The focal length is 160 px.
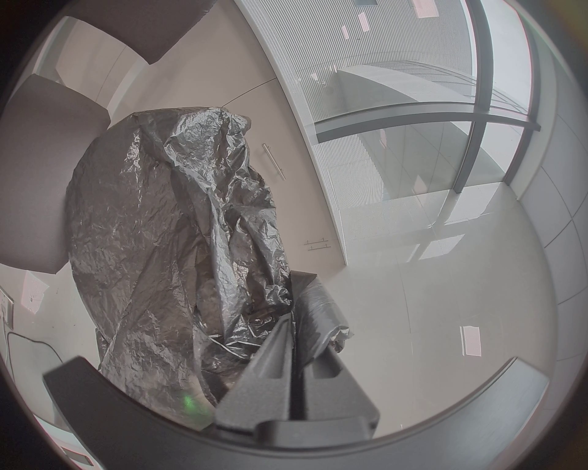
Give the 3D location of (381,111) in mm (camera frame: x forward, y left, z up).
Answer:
(694, -501, 714)

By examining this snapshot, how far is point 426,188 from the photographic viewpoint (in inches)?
44.68

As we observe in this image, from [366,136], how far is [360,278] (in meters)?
0.987

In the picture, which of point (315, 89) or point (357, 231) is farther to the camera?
point (357, 231)

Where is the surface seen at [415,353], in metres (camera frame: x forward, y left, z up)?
(0.708, -0.776, -0.760)

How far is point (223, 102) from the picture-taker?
331mm

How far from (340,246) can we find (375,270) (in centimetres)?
40.6

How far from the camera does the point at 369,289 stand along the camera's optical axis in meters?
1.072

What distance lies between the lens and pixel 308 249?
1034mm

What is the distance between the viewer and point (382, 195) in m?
1.263

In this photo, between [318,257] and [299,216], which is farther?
[318,257]

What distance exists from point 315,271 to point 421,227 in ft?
3.226

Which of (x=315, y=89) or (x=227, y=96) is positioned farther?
(x=315, y=89)

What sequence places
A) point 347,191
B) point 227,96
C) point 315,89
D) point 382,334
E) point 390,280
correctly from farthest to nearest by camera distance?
point 347,191 → point 390,280 → point 382,334 → point 315,89 → point 227,96

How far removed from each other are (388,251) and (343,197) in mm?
579

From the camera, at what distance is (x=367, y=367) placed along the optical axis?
31.24 inches

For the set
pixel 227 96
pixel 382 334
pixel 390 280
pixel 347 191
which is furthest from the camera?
pixel 347 191

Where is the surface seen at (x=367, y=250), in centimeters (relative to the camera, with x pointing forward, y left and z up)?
(122.5, -60.0, -12.4)

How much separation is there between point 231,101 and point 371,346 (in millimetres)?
1400

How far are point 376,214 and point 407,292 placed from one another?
731 millimetres

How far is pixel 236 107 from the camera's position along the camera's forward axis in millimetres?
348

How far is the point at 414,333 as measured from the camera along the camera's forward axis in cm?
78.5

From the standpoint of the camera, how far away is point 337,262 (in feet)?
4.000
